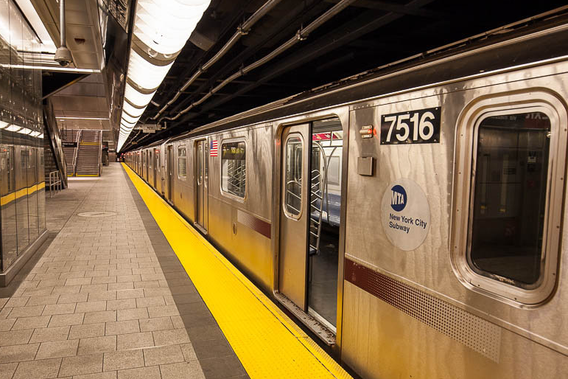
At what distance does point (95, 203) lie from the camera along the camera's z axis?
12444 millimetres

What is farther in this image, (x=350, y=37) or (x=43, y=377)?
(x=350, y=37)

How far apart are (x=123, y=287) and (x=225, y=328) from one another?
1823mm

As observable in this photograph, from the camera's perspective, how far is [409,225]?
2.31m

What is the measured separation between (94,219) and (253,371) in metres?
8.06

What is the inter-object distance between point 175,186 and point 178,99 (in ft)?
9.09

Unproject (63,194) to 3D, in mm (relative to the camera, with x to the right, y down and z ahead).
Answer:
(-9071, 194, 14816)

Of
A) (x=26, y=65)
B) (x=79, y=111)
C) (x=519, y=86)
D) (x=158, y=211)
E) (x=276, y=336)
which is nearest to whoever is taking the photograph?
(x=519, y=86)

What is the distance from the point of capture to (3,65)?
15.5 feet

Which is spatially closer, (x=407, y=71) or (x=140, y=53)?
(x=407, y=71)

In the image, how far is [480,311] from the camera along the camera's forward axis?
1889 mm

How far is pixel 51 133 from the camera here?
13.8 metres

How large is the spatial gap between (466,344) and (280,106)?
306 centimetres

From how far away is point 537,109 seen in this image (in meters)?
1.69

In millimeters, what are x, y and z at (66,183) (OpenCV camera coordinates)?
(-10304, -300, 17072)

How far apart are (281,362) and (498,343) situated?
1617 mm

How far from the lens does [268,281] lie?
448cm

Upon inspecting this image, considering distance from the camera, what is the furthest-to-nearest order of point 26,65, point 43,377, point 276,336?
point 26,65, point 276,336, point 43,377

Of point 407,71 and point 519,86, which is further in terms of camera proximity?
point 407,71

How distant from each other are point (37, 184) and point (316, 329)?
6311mm

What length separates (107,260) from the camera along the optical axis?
578 centimetres

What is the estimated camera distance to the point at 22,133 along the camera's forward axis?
578 cm

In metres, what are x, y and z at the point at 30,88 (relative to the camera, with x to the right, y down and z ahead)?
(-4.43, -1.77, 6.24)
